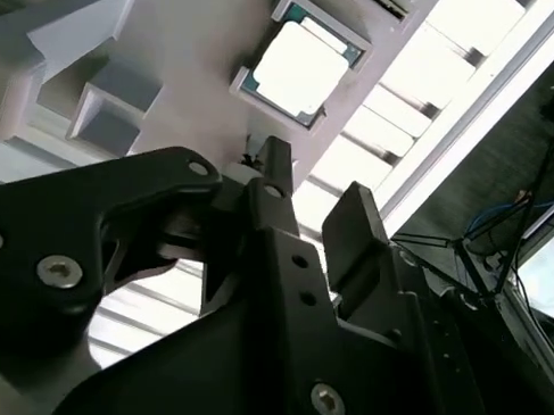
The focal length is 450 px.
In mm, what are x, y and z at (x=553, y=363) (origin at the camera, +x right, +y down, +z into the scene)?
(641, 361, 1026)

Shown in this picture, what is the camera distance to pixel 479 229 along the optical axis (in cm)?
124.1

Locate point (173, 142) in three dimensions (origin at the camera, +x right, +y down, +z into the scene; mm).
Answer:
(-67, -42, 293)

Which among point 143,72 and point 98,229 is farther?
point 143,72

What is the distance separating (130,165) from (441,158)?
0.252 m

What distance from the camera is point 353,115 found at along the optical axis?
11.36 inches

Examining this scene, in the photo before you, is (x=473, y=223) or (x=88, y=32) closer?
(x=88, y=32)

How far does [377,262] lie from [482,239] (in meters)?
1.317

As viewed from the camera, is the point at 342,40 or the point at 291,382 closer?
the point at 291,382

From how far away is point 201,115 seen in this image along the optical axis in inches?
11.13

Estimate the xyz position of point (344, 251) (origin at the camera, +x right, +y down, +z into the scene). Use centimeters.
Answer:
(2.1, 1.4, 13.9)

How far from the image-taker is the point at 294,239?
95 mm

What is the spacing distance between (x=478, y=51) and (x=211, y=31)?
0.519ft

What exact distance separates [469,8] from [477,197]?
1139 mm

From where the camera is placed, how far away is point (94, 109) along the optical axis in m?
0.262

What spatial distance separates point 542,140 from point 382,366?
1315mm

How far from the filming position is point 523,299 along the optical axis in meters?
1.125

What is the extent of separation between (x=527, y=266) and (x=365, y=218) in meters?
1.329

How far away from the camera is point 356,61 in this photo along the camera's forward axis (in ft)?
0.827

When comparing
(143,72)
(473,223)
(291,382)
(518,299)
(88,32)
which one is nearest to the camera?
(291,382)

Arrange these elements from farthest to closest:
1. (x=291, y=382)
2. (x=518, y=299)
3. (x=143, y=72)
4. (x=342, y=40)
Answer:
(x=518, y=299) > (x=143, y=72) > (x=342, y=40) > (x=291, y=382)

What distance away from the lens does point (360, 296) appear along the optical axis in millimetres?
122

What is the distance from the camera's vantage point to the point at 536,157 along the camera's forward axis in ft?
3.983
